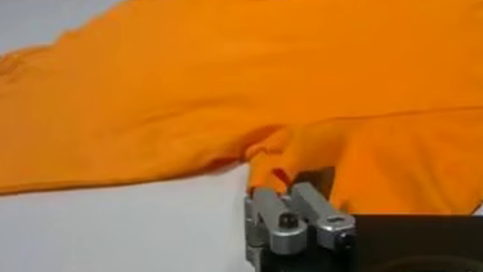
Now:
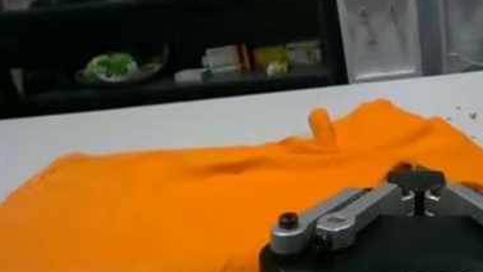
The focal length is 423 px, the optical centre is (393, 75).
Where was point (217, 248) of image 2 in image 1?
[265, 60]
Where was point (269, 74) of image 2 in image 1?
out of view
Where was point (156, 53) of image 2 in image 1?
out of view
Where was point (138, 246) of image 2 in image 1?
[196, 60]
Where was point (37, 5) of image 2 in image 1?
out of view
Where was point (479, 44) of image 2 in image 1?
out of view
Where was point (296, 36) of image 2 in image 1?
out of view
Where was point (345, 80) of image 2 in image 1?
out of view
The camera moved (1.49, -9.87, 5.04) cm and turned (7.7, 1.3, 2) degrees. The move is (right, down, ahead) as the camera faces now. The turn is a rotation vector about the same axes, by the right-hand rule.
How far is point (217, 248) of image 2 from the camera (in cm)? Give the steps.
In image 1: (265, 60)
Lens distortion: small
With the camera's turn undone = (265, 60) rotated by (-7.7, -1.3, -2) degrees = (254, 122)
Disparity in y = 122 - 248 = -126 px
Pixels from centre = 122 - 75 = 47 px
Depth = (focal length * move down - pixels from centre * move ahead) / disparity = (423 * (-9.87) - 47 * 5.04) / (-126) = (-4175.01 - 236.88) / (-126) = -4411.89 / (-126) = 35.0 cm
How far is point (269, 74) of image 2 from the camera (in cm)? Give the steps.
In image 1: out of view, so can't triangulate
Depth by eye: about 179.8 cm
